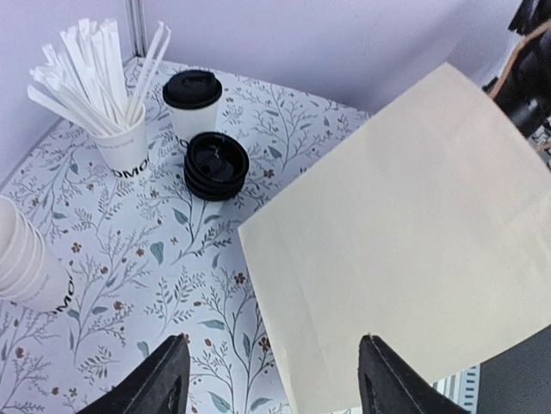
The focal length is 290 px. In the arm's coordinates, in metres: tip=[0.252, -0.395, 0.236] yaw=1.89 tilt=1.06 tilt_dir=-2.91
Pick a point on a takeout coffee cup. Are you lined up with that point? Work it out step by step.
Takeout coffee cup: at (192, 94)
Spot straight below the gripper: (240, 372)
Gap right in the picture ≈ -0.092 m
Gap up in the picture ≈ 0.324 m
Picture right, in the arm's axes = (cos(yaw), sin(yaw)) = (cos(1.89), sin(1.89)) = (-0.314, 0.949)
Picture up, in the arm's axes = (-sin(yaw), cos(yaw)) = (-0.949, -0.314)
Move = gap right * picture right + gap up * picture up = -0.092 * (-0.314, 0.949) + 0.324 * (-0.949, -0.314) = (-0.279, -0.189) m
New position = tip + move = (0.252, -0.395) + (-0.279, -0.189) = (-0.027, -0.584) m
Length of the move = sqrt((-0.279)^2 + (-0.189)^2) = 0.337 m
Lined up (within 0.02 m)? 0.337 >= 0.02, so no
